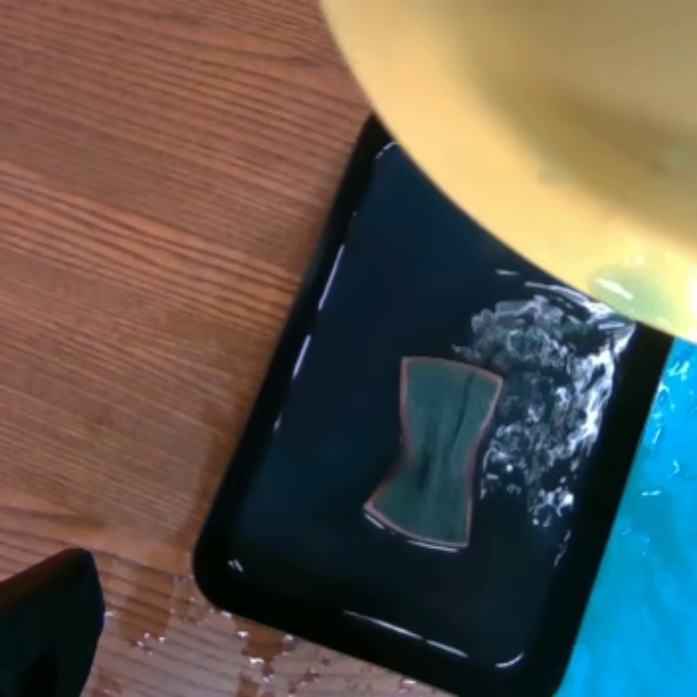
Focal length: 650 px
Estimate how much forward motion is left before the fingertips come level with the black tray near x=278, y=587.
Answer:
Around 17.9 cm to go.
Operator question: how far should I jog the arm left/right and up/down to center on the black tray?
Answer:
Roughly 7.2 cm to the left and 18.4 cm down.
